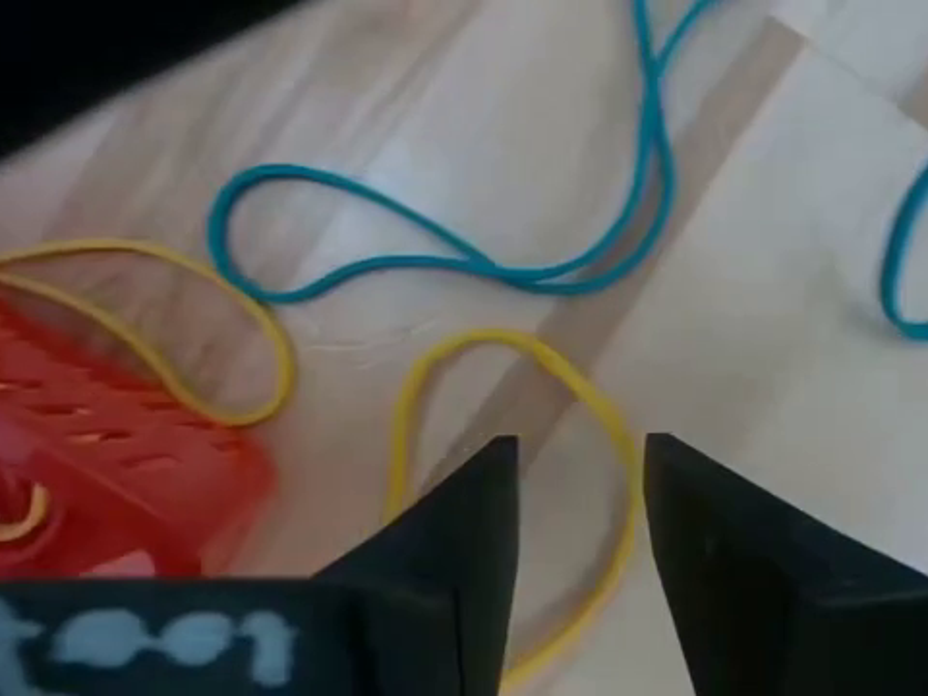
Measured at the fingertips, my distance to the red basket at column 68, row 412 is 8.2 cm.
